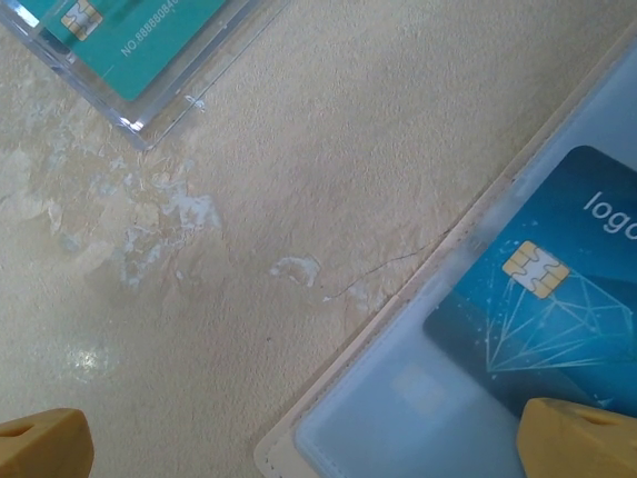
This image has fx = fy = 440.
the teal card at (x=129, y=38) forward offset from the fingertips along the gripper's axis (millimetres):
99
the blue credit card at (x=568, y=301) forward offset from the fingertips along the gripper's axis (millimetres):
12
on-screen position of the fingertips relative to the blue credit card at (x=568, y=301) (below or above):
below
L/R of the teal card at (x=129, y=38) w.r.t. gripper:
left
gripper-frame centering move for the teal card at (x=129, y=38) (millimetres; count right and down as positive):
-60, -77
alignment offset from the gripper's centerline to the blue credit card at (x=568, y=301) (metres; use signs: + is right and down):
0.059, -0.023
